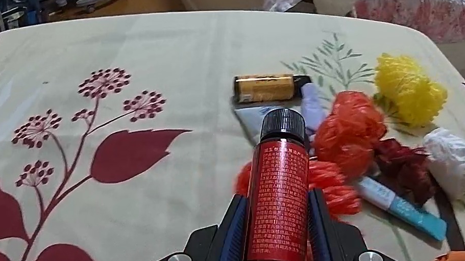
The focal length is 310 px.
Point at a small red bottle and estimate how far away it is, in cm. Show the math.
Position in the image: (279, 183)
Edge pixels: (250, 191), (307, 199)
Size in pixels = sqrt((307 - 250)^2 + (199 - 191)^2) = 58 px
Physical size: about 2.0 cm
Distance from the camera = focal length * physical size / size in pixels = 310 * 2.0 / 58 = 10.7 cm
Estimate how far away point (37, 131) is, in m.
0.225
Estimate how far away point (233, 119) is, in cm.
26.5
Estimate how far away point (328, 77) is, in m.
0.325
